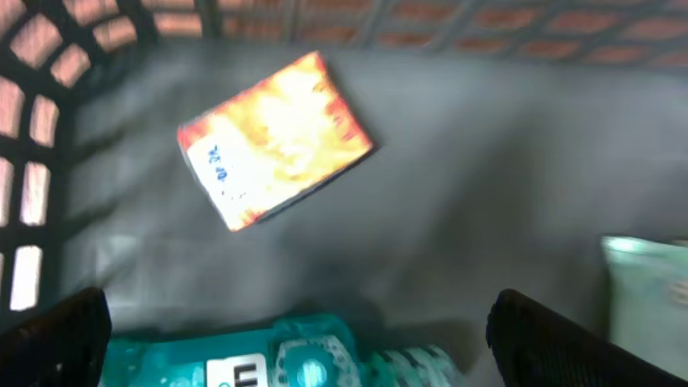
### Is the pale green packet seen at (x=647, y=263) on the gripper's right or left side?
With the gripper as reference, the pale green packet seen at (x=647, y=263) sits to the right.

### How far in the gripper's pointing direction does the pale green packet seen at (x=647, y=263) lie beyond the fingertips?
The pale green packet seen at (x=647, y=263) lies ahead of the gripper tips, along the gripper axis, by 80 millimetres.

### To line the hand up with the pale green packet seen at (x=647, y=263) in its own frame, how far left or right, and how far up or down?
The alignment correction needed for the pale green packet seen at (x=647, y=263) in the tool frame is 169 millimetres right and 51 millimetres down.

